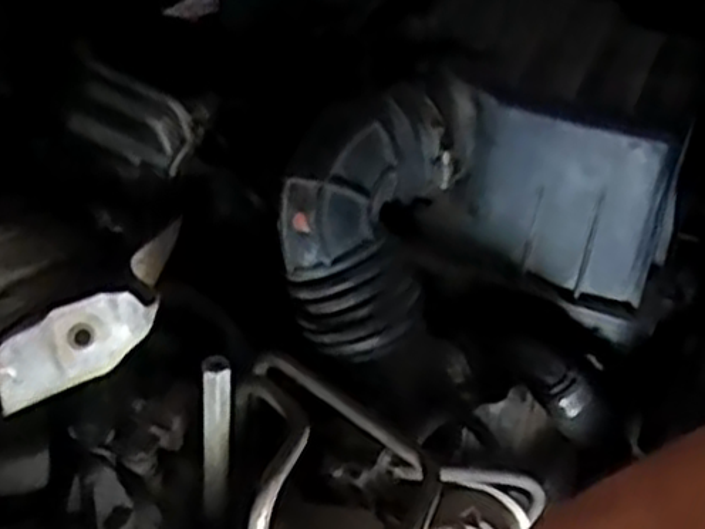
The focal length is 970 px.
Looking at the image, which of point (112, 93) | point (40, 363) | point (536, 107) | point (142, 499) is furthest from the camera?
point (112, 93)

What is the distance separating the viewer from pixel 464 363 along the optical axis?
583mm

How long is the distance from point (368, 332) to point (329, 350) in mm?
32

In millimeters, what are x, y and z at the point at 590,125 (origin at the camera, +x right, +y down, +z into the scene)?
(137, -80, 555)

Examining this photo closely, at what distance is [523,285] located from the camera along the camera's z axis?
621mm

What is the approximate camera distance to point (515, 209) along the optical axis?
0.611 m

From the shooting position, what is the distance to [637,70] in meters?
0.622

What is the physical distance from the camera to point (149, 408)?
1.757ft

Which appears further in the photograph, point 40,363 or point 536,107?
point 536,107

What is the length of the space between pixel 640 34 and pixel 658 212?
160mm

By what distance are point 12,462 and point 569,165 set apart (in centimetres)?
35.1

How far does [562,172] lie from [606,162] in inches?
1.08

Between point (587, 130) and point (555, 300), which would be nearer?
point (587, 130)

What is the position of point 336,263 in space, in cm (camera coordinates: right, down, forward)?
(-0.9, 0.0, 55.2)

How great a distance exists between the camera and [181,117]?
0.658m

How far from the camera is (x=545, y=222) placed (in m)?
0.605

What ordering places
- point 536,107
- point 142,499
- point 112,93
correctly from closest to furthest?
point 142,499, point 536,107, point 112,93

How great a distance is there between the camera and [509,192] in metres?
0.607

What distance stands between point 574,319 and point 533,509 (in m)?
0.138

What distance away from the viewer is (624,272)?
603mm

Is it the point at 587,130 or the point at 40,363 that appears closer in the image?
the point at 40,363

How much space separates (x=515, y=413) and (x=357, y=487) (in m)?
0.206

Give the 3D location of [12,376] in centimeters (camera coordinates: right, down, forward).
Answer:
(-14.7, 4.8, 42.0)
